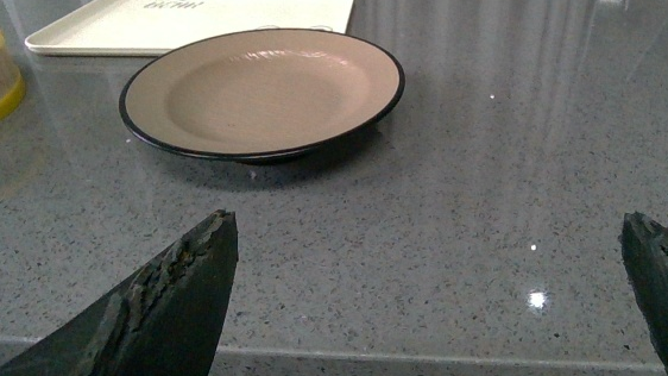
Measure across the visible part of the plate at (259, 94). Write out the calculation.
True size ~ 21.4 cm
Opposite edges: (120, 104), (403, 87)
Size in pixels = sqrt((403 - 120)**2 + (104 - 87)**2) = 284 px
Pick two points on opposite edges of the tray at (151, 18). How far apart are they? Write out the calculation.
True size ~ 37.7 cm
Opposite edges: (60, 19), (347, 19)
Size in pixels = 347 - 60 = 287 px
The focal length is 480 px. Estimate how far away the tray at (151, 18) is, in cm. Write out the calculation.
Depth = focal length * true size / size in pixels = 480 * 37.7 / 287 = 63.1 cm
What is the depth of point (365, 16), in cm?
66.4
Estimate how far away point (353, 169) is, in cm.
36.2
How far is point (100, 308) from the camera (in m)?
0.070
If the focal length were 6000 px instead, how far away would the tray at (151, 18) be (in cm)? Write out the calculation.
Depth = focal length * true size / size in pixels = 6000 * 37.7 / 287 = 788.2 cm
